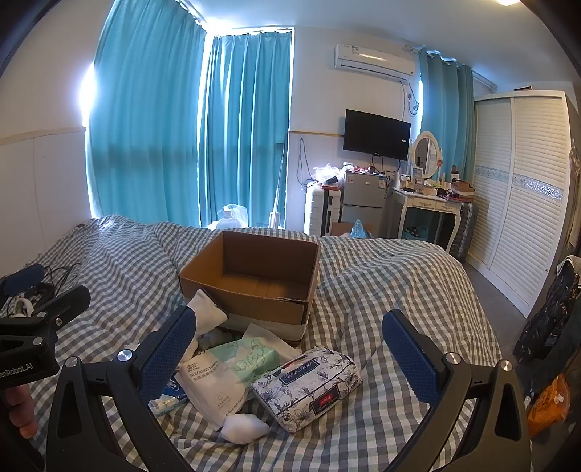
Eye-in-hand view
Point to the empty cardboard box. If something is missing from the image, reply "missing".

(254, 269)

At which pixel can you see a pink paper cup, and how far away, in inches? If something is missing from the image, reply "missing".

missing

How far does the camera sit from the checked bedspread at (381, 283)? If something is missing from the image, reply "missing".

17 inches

